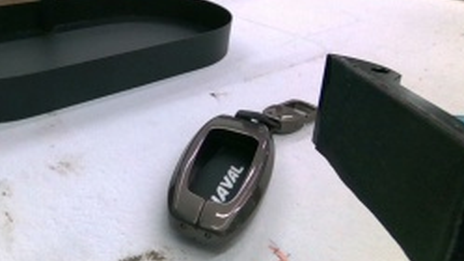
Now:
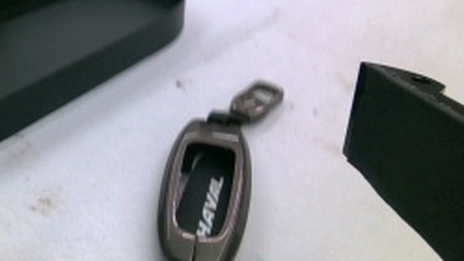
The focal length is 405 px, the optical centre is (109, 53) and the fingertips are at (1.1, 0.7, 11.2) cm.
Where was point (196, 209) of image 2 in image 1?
[210, 184]
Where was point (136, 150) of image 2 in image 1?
[161, 138]
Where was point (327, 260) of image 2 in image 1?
[347, 253]
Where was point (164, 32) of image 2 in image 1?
[207, 54]
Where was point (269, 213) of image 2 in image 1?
[288, 206]
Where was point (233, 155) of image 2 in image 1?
[255, 144]
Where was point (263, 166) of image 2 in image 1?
[289, 168]
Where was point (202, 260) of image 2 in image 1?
[208, 222]
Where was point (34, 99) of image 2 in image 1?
[70, 83]
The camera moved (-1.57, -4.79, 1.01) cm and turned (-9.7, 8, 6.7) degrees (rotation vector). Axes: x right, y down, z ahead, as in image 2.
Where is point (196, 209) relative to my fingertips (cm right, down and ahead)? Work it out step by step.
In image 1: (210, 184)
Lens distortion: small
With the camera's turn undone = (210, 184) rotated by (9.7, -8, -6.7) degrees = (159, 101)
Shift in y = 101 − 209 = -108 px
Pixels from centre = 101 − 53 = 48 px
Depth = (focal length × move down − pixels from centre × move ahead) ÷ shift = (405 × (-4.79) − 48 × 1.01) ÷ (-108) = (-1939.95 − 48.48) ÷ (-108) = -1988.43 ÷ (-108) = 18.4 cm
Right of the camera = (x − centre x) × depth ÷ focal length = (196 − 109) × 18.4 ÷ 405 = 4.0 cm
Down from the camera = (y − centre y) × depth ÷ focal length = (209 − 53) × 18.4 ÷ 405 = 7.1 cm
Offset = (right, down, depth) − fingertips = (4.0, 7.1, 18.4) − (1.1, 0.7, 11.2) = (2.9, 6.4, 7.2) cm
Between the fingers? no
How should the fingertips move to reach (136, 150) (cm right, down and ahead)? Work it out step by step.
In image 1: (161, 138)
Lens distortion: small
With the camera's turn undone = (161, 138) rotated by (9.7, -8, -6.7) degrees = (109, 65)
Shift in y = 65 − 150 = -85 px
Pixels from centre = 65 − 53 = 12 px
Depth = (focal length × move down − pixels from centre × move ahead) ÷ shift = (405 × (-4.79) − 12 × 1.01) ÷ (-85) = (-1939.95 − 12.12) ÷ (-85) = -1952.07 ÷ (-85) = 23.0 cm
Right of the camera = (x − centre x) × depth ÷ focal length = (136 − 109) × 23.0 ÷ 405 = 1.5 cm
Down from the camera = (y − centre y) × depth ÷ focal length = (150 − 53) × 23.0 ÷ 405 = 5.5 cm
Offset = (right, down, depth) − fingertips = (1.5, 5.5, 23.0) − (1.1, 0.7, 11.2) = (0.4, 4.8, 11.8) cm
Between the fingers? no
